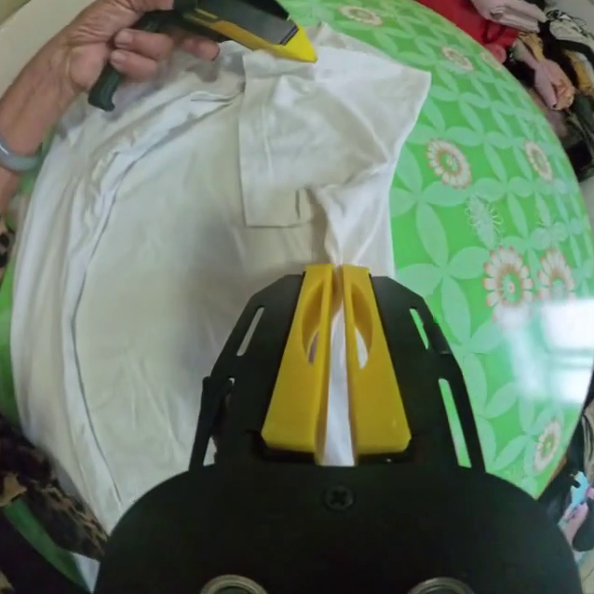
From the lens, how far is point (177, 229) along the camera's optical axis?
0.687ft

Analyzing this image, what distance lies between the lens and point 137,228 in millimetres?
206

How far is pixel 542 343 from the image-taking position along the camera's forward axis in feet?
0.80

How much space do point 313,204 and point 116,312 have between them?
19.0 centimetres

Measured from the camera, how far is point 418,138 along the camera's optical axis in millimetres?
252

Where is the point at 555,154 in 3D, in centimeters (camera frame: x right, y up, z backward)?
(50.8, 30.4, -30.4)

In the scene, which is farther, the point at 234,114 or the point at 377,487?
the point at 234,114

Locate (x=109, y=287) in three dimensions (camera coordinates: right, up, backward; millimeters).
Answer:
(-165, 9, -198)

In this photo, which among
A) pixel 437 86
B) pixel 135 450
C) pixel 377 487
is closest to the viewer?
pixel 377 487

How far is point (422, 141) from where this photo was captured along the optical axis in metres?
0.25

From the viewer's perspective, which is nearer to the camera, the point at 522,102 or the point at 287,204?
the point at 287,204

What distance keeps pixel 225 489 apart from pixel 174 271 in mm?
190

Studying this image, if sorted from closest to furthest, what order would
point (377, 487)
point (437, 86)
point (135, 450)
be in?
point (377, 487)
point (135, 450)
point (437, 86)

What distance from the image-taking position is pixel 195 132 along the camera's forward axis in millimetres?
214

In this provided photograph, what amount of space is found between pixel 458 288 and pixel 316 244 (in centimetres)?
15.9

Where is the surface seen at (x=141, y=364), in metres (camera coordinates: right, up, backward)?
(-0.130, -0.054, -0.194)

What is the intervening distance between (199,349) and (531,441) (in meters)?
0.43

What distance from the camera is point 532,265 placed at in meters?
0.26

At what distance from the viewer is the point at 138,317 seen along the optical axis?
199 millimetres

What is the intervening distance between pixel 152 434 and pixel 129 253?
152 millimetres

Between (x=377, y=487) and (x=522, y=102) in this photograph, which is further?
(x=522, y=102)

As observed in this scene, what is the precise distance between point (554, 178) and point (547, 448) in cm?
47.7

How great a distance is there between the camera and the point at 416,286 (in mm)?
229
